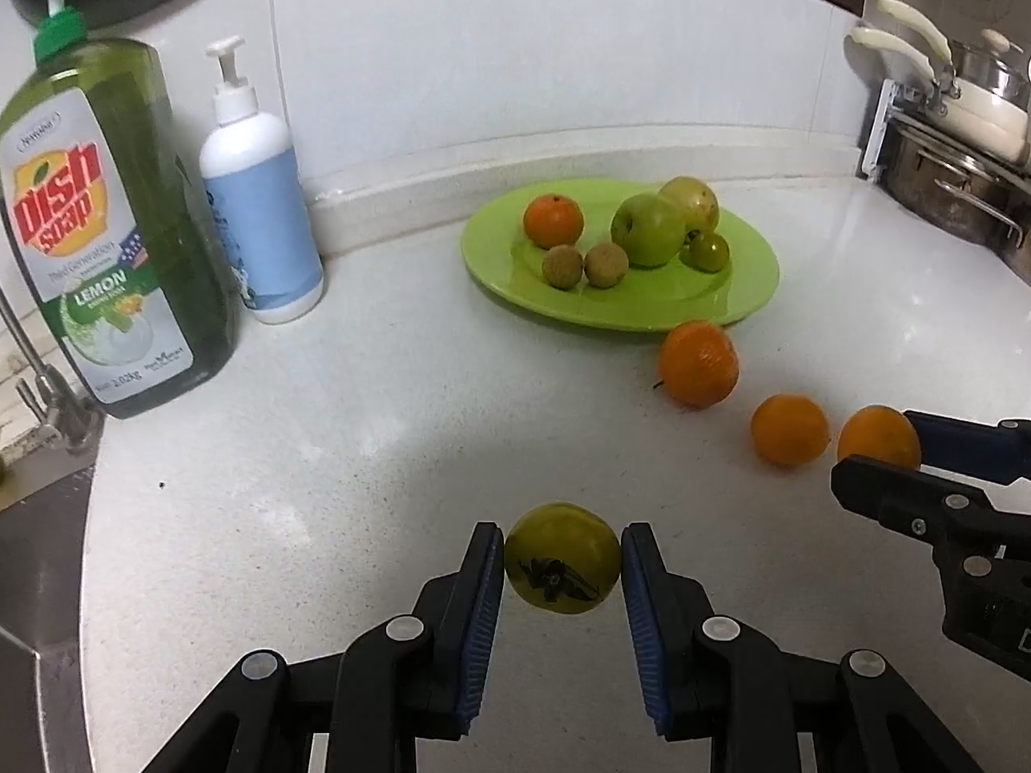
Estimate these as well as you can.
Question: How wide does the hand have to open to take the large yellow fruit at pixel (560, 553)? Measure in mm.
Answer: 28

Question: Distance from the lime-green plate at pixel (654, 299) to the large yellow fruit at pixel (560, 553)? Measure in mm.
Answer: 217

